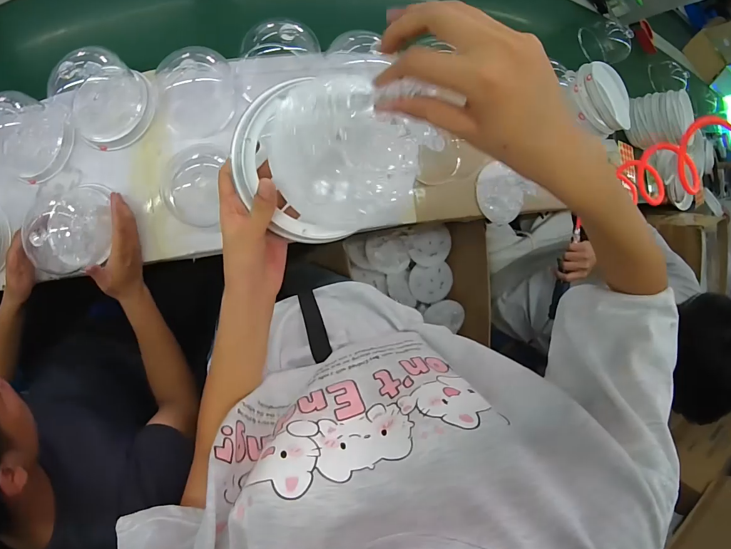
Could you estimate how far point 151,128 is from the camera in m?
0.534

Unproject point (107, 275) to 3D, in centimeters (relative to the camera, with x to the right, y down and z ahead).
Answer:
(-38.1, 0.0, 48.2)

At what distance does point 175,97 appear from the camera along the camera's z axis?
530 mm

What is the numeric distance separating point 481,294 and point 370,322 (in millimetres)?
540

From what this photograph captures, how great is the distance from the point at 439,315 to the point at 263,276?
0.746 meters

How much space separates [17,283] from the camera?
16.44 inches

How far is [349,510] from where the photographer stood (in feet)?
0.755

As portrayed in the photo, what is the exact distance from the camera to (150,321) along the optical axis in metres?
0.557

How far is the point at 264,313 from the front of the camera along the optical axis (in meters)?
0.349

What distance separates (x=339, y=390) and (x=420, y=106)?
0.810 feet

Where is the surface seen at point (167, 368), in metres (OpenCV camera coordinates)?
(-0.328, 0.159, 0.574)

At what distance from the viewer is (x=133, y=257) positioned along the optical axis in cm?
51.4

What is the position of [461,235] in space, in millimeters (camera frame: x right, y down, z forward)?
(256, -101, 999)

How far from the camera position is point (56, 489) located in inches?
12.55

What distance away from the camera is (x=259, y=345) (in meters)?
0.364
